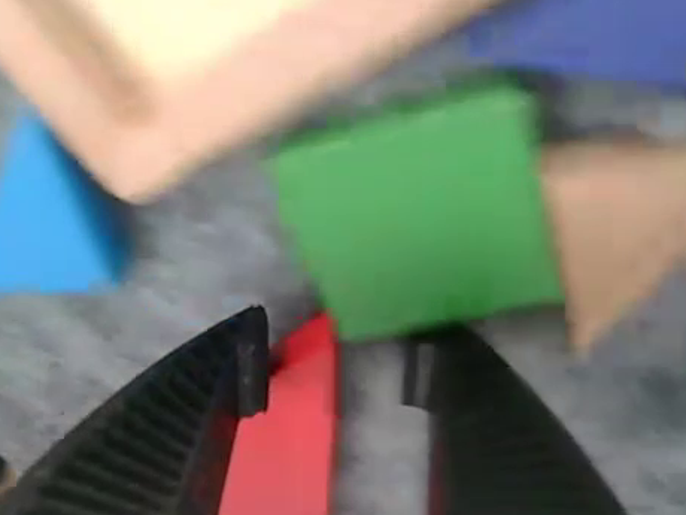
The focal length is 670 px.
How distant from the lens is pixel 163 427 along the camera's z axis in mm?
95

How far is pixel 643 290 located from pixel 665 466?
0.153 feet

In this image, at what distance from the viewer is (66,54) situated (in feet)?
0.265

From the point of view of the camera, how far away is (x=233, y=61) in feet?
0.260

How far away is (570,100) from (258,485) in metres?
0.098

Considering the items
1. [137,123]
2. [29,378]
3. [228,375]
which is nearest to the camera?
[137,123]

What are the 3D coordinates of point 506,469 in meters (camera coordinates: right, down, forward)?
(0.021, 0.027, 0.089)

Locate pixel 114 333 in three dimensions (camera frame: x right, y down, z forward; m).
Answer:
(-0.043, 0.014, 0.125)

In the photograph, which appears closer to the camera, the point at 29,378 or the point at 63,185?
the point at 63,185

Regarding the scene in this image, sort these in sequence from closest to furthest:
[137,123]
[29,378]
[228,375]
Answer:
[137,123] → [228,375] → [29,378]

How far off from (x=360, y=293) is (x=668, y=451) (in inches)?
2.55

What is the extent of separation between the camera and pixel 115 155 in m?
0.090

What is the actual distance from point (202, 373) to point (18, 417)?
6.6cm

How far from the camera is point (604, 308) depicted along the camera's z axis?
0.320 ft

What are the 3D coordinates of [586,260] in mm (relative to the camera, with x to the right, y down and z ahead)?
(33, 0, 93)

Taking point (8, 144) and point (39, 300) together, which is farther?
point (39, 300)

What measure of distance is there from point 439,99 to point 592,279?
3.4 cm

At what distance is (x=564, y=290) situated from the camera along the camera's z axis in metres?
0.096

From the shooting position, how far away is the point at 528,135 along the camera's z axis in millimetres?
81

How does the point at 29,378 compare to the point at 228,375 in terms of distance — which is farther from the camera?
the point at 29,378

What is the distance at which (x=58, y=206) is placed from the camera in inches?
3.87

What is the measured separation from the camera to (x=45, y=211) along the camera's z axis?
3.92 inches

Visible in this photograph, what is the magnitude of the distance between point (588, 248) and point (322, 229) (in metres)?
0.035
